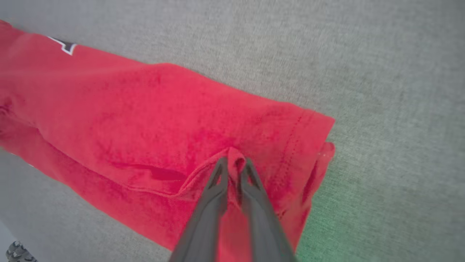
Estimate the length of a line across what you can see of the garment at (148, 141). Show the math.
True size ≈ 12.5 cm
Opposite edges: (122, 222), (174, 65)
Size in pixels = √((174 − 122)² + (222 − 65)²) = 165 px
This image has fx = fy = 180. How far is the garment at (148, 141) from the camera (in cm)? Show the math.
Distance = focal length × true size ÷ size in pixels = 180 × 12.5 ÷ 165 = 13.6 cm
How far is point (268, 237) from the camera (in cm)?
5.6
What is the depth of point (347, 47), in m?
0.125
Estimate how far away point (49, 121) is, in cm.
15.2
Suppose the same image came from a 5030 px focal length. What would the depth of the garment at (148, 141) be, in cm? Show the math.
Distance = focal length × true size ÷ size in pixels = 5030 × 12.5 ÷ 165 = 381.1 cm
